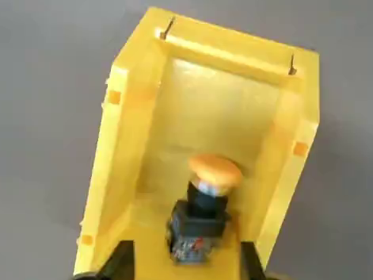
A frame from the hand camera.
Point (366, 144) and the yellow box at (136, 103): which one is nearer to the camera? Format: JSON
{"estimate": "yellow box at (136, 103)"}
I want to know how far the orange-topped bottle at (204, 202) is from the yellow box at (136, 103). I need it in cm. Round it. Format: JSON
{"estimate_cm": 8}
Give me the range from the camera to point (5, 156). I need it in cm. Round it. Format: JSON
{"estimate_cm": 26}
